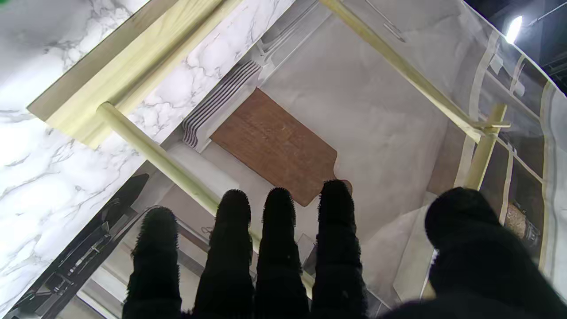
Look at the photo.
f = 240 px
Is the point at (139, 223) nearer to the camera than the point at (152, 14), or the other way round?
the point at (152, 14)
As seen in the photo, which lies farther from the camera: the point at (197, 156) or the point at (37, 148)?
the point at (197, 156)
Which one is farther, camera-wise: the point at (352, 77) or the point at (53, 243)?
the point at (352, 77)
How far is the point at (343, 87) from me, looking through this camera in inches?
23.8 inches
